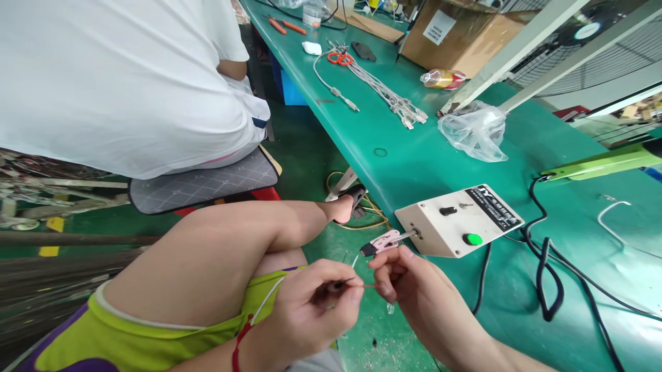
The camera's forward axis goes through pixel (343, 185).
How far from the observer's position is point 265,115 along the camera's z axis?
1.656ft

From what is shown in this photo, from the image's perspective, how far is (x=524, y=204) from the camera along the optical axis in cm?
38.2

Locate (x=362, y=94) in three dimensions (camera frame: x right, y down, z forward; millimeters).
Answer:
(54, -338, 452)

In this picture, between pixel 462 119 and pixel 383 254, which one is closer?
pixel 383 254

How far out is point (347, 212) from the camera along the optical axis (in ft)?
2.174

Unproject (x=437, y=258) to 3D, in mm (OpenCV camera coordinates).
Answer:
(141, 147, 243)

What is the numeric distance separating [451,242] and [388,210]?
10.4 centimetres

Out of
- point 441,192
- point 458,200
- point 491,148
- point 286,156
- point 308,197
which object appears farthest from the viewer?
point 286,156

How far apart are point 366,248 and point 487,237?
0.532ft

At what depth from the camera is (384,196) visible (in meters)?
0.285

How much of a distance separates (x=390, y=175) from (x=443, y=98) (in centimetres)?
60.5

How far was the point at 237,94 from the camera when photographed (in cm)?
42.6

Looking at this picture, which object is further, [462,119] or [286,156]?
[286,156]

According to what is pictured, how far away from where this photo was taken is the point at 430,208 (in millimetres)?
212

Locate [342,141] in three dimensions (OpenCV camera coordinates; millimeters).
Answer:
(-2, -118, 329)

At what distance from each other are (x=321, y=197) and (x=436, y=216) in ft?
3.099

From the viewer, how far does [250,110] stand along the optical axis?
0.470 metres

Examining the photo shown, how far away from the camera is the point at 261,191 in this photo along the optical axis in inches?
29.80

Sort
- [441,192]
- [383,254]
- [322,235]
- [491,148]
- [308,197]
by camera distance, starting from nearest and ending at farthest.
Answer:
[383,254], [441,192], [491,148], [322,235], [308,197]

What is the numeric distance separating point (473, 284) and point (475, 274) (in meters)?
0.020

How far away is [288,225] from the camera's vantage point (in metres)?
0.322

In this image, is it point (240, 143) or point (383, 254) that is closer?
point (383, 254)

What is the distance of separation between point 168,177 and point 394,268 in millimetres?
643
